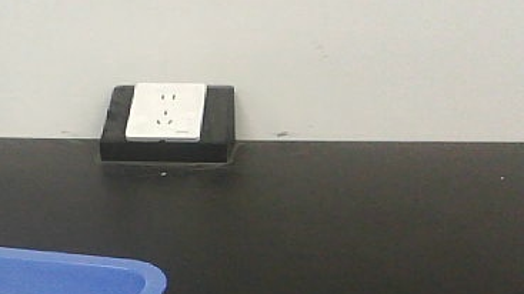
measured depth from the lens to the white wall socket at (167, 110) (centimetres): 81.7
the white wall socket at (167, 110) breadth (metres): 0.085
